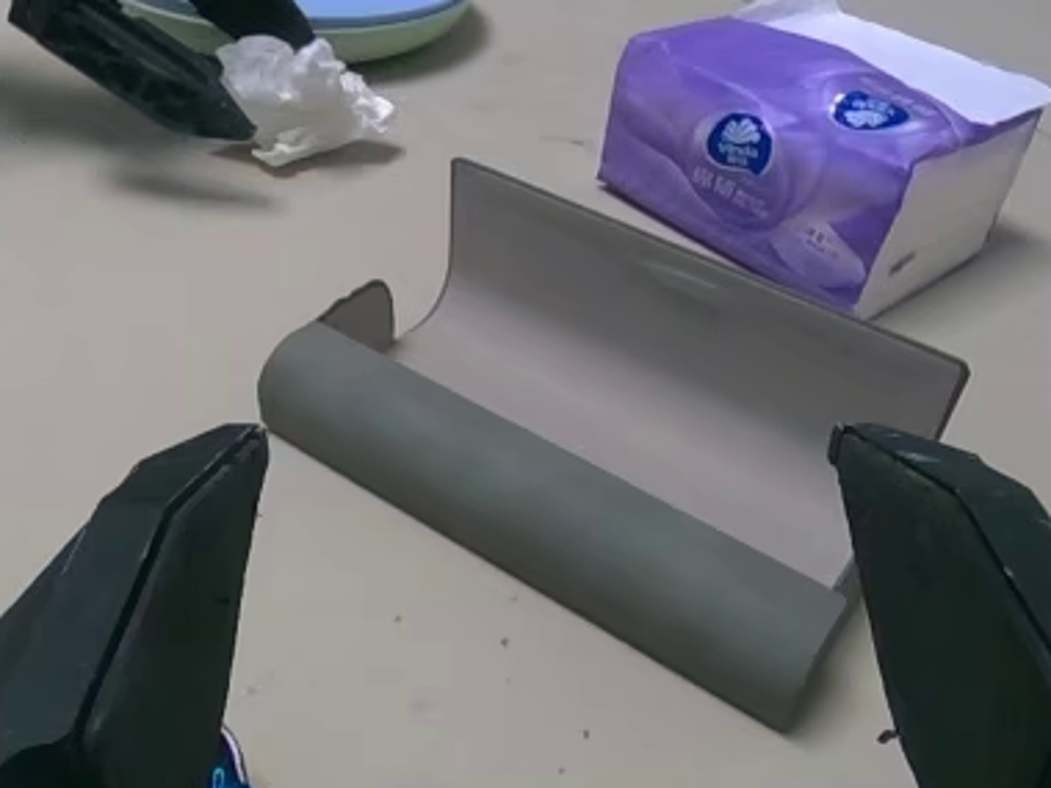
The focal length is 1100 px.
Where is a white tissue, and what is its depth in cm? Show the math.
Location: (305, 106)
Edge pixels: (294, 51), (327, 151)
Apparent span = √((327 - 294)² + (151 - 51)²) = 105 px
True span ≈ 3.9 cm
Distance from the camera = focal length × true span / apparent span = 1100 × 3.9 / 105 = 40.9 cm
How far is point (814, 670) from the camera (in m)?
0.246
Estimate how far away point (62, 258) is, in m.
0.354
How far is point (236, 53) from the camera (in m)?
0.406
